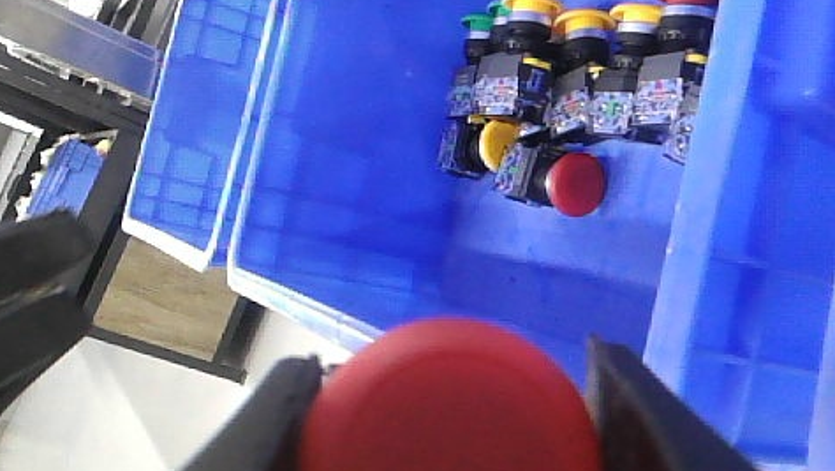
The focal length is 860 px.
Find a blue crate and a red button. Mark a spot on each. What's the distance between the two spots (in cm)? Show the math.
Blue crate: pixel (182, 209), depth ≈ 104.3 cm
Red button: pixel (576, 180), depth ≈ 50.7 cm
Difference across the image ≈ 39.8 cm
Depth difference = 104.3 − 50.7 = 53.6 cm
Distance = √(difference across the image² + depth difference²) = √(39.8² + 53.6²) = 66.8 cm
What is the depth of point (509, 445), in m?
0.093
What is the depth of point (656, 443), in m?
0.087
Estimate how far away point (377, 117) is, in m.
0.637
